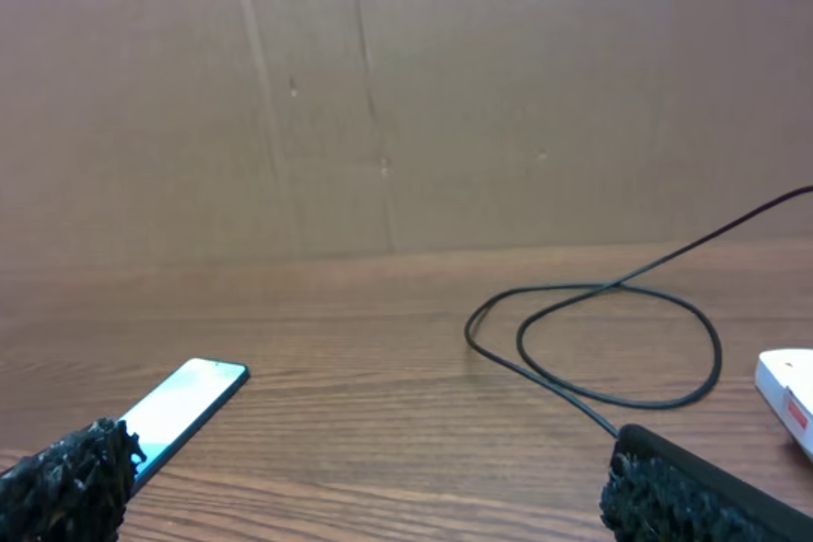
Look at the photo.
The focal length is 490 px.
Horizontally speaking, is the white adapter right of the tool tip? Yes.
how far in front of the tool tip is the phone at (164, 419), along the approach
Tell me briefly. 240 mm along the approach axis.
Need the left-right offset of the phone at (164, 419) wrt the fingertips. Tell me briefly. 176 mm to the left or so.
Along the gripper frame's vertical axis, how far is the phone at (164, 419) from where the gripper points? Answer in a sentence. You'd move 208 mm down.
